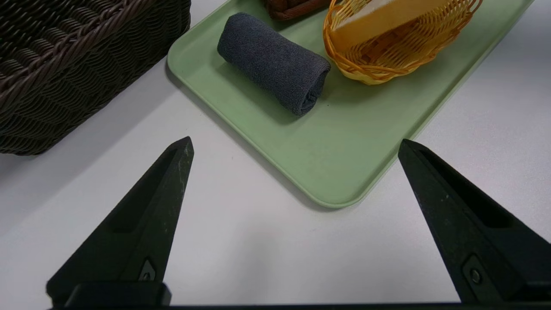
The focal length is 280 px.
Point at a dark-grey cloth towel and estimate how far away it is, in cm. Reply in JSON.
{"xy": [284, 67], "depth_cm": 25.5}
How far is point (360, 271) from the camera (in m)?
0.24
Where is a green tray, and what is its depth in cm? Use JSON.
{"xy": [332, 147], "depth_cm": 27.5}
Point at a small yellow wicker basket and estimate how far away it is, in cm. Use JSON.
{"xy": [389, 56], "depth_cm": 29.3}
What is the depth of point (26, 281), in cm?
25.0
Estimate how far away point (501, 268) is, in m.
0.07
